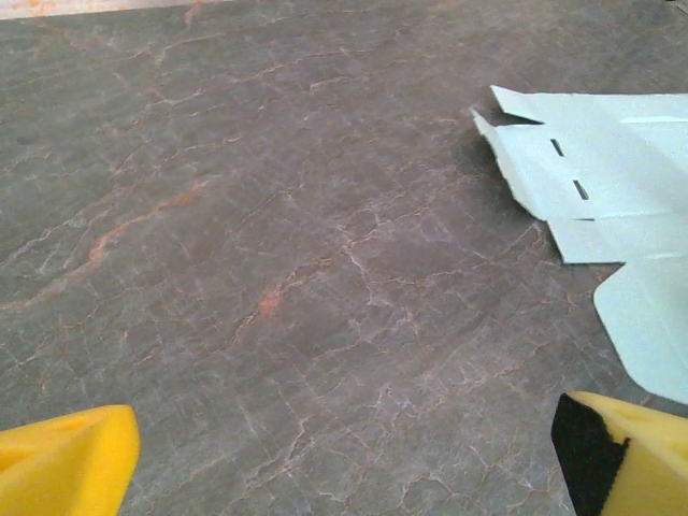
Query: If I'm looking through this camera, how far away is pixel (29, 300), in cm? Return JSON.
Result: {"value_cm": 24.2}
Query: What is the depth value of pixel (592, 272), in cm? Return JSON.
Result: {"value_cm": 28.6}
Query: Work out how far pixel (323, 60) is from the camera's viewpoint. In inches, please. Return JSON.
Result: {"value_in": 15.3}
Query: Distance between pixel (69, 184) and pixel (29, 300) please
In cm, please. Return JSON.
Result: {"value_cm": 8.8}
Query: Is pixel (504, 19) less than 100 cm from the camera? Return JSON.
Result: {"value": true}
